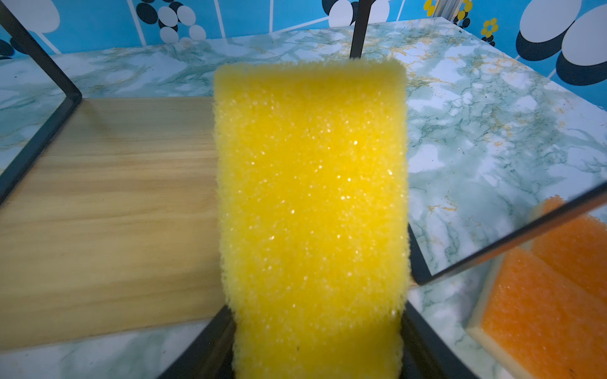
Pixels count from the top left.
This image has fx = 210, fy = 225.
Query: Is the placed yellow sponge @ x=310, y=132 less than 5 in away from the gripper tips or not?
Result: Yep
